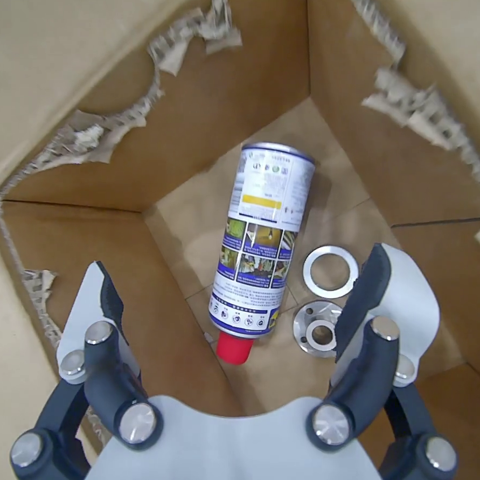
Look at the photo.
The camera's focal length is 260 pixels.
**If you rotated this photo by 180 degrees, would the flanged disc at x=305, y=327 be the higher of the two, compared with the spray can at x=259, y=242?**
yes

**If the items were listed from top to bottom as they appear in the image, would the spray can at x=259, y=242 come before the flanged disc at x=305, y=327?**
yes

